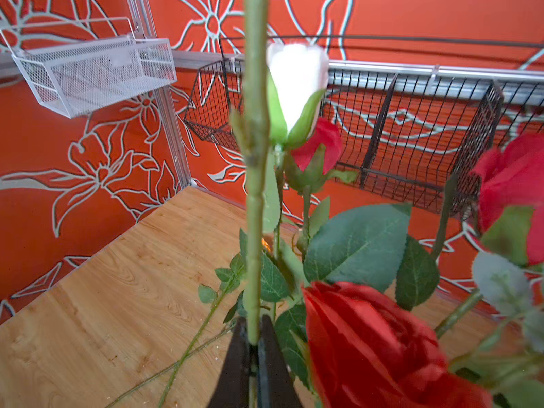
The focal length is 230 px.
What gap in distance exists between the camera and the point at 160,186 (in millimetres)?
772

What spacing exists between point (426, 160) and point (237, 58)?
402 mm

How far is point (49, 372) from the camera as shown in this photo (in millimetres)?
396

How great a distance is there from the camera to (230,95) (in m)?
0.535

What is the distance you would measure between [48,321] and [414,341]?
671 millimetres

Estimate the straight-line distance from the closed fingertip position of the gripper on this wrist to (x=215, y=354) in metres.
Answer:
0.408

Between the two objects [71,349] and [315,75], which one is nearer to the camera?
[315,75]

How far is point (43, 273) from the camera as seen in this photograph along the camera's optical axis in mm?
540

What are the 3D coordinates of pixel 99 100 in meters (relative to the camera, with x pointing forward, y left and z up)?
(0.405, 0.330, 0.186)

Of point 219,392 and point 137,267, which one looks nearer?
point 219,392

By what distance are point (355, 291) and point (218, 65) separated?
1.755 feet

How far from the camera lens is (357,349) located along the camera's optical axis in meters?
0.097

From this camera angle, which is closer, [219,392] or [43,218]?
[219,392]

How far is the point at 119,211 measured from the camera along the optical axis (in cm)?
66.8

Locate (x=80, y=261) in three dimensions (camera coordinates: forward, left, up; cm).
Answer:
(61.4, 54.7, -15.4)

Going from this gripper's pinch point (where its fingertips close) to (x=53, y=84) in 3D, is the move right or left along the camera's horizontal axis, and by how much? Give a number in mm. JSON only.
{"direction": "left", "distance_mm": 350}

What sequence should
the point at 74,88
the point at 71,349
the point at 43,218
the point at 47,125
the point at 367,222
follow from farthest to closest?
the point at 43,218
the point at 47,125
the point at 71,349
the point at 74,88
the point at 367,222

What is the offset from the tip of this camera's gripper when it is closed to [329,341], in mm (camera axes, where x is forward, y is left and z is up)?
(9, -34, -9)

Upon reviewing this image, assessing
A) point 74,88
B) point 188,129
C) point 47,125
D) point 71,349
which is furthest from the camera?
point 188,129

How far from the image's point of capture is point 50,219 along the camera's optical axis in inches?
20.38

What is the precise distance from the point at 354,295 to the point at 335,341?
1.08 inches

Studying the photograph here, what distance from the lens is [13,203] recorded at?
45.0cm

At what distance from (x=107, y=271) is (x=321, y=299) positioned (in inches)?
24.84

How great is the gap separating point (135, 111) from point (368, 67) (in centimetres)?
59.8

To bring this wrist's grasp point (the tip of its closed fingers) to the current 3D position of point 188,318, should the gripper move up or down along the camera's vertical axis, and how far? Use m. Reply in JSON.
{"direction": "down", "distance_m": 0.177}

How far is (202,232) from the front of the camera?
651 millimetres

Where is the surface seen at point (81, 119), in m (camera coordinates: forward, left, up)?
(0.512, 0.463, 0.194)
